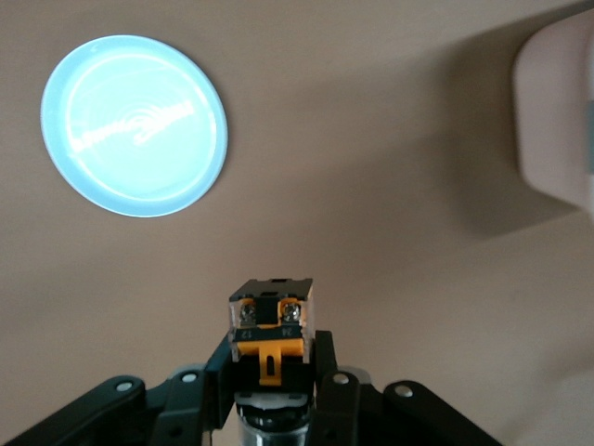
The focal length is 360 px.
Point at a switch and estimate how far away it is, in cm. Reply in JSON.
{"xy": [271, 321], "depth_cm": 12.9}
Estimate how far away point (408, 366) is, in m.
0.542
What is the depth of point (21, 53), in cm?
35.6
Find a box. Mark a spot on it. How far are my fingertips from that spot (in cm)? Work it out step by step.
Where the fingertips would meet: at (277, 363), depth: about 16.4 cm
Box: at (557, 122), depth: about 36.0 cm
Forward = object depth - fingertip depth = 36.0 - 16.4 = 19.6 cm
Right of the fingertips: about 27.0 cm
Down from the fingertips: about -16.8 cm
Straight-line distance = sqrt(forward^2 + right^2 + down^2) = sqrt(19.6^2 + 27.0^2 + (-16.8)^2) = 37.4 cm
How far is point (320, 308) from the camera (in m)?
0.490
